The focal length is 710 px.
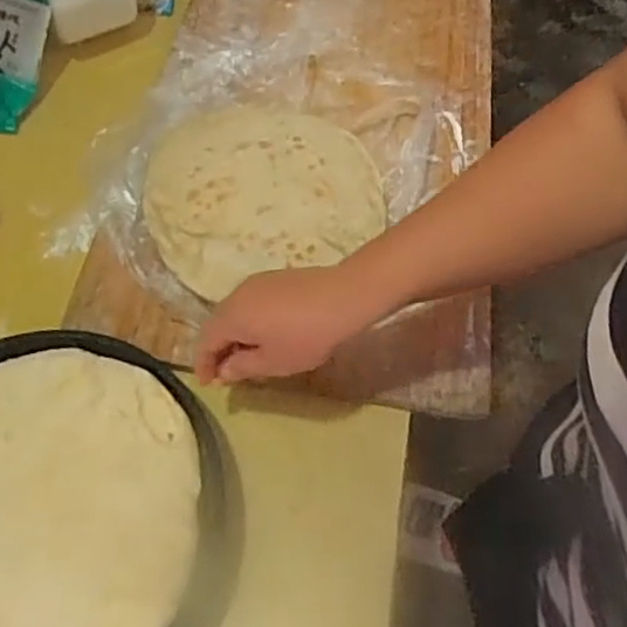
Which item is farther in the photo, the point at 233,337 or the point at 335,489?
the point at 335,489

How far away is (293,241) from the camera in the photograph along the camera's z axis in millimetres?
673

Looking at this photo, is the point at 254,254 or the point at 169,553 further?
the point at 254,254

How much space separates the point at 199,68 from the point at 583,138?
1.718ft

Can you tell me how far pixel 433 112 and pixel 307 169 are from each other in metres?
0.242

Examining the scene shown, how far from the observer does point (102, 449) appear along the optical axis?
0.608 meters

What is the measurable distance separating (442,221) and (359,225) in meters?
0.220

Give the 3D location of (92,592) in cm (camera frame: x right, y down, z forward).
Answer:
(-15.8, 19.2, 57.1)

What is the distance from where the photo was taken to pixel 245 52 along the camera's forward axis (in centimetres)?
80.8

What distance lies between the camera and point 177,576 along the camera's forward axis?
22.75 inches

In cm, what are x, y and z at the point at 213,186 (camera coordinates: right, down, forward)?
(-9.7, -12.4, 68.3)

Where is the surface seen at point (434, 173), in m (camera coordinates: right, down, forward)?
(0.140, -0.161, 0.803)

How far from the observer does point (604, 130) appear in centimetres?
42.3

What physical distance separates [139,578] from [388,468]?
0.774ft

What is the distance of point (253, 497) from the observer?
2.252 feet

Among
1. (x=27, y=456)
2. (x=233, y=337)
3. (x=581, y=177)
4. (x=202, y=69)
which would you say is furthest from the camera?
(x=202, y=69)

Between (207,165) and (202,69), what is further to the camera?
(202,69)

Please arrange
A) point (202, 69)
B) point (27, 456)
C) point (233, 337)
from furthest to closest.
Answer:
point (202, 69), point (27, 456), point (233, 337)

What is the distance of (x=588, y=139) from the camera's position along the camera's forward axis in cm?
42.9

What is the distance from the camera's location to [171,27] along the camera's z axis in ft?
2.987

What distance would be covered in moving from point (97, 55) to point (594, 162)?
2.242ft

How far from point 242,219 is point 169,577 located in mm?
292

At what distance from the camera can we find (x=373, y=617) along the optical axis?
2.144 ft
